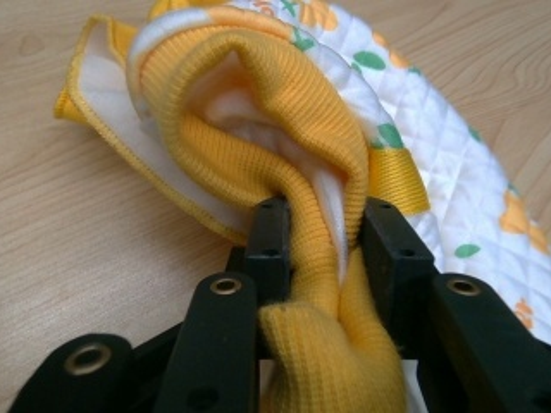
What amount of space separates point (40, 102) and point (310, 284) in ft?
0.515

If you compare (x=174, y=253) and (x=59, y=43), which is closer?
(x=174, y=253)

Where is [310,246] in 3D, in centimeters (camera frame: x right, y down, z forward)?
(0.9, 1.0, 9.4)

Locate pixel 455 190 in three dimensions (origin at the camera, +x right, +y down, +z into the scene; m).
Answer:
(0.065, -0.006, 0.134)

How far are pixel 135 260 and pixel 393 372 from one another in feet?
0.345

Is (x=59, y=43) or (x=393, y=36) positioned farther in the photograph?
(x=393, y=36)

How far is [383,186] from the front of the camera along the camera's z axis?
11.5 centimetres

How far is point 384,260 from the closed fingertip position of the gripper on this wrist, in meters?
0.036

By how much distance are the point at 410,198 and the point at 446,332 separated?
5.9 centimetres

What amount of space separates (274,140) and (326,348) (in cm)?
5.7

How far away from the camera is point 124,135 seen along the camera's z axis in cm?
10.8

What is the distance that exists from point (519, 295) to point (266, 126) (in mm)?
93

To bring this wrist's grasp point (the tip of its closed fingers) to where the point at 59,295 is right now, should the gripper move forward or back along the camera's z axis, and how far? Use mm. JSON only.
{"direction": "forward", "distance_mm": 20}

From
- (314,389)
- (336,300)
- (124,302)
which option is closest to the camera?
(314,389)

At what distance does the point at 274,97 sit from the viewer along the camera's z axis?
90 mm

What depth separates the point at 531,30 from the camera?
25.9 centimetres

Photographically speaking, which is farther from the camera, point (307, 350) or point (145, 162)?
point (145, 162)

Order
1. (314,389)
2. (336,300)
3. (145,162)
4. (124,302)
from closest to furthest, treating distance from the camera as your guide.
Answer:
(314,389)
(336,300)
(145,162)
(124,302)

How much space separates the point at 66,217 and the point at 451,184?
0.147 meters

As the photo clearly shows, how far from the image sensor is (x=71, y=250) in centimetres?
14.1

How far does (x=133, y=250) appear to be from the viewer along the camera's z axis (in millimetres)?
144

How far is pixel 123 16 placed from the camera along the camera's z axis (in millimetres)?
207

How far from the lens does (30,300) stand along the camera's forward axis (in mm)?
131

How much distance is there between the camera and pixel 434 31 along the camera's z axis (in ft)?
0.790

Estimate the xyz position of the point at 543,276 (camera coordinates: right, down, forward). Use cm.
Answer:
(8.6, 2.2, 11.7)

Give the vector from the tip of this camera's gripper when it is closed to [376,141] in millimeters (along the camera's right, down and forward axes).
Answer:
(19, -28, 3)

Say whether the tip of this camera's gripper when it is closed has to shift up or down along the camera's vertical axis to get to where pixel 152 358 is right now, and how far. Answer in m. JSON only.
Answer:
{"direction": "down", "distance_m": 0.019}
